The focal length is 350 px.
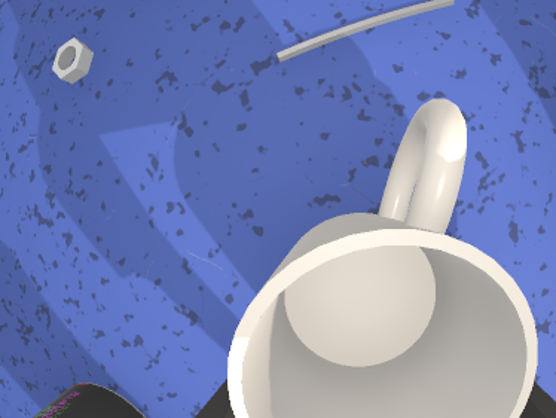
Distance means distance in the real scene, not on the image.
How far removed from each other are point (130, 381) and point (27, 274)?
0.09 metres

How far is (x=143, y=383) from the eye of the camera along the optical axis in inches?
6.09

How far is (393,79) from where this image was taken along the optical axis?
13.3 centimetres

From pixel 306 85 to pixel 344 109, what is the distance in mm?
19

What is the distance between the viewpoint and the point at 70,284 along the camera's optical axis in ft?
0.52

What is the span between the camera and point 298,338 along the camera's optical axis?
0.447ft

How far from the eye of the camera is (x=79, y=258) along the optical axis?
0.16 meters

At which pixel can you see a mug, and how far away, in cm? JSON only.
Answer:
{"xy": [385, 339], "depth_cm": 13.2}

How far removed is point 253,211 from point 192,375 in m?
0.08

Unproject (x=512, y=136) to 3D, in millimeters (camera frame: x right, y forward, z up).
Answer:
(101, 125, 34)

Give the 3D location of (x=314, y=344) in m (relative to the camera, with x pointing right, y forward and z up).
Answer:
(0.014, 0.137, -0.056)

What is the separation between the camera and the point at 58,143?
6.23 inches

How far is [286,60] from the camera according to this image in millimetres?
139

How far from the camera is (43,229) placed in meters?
0.16

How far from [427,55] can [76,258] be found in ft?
0.63

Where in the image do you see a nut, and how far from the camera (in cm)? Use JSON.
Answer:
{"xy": [67, 57], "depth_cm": 15.2}
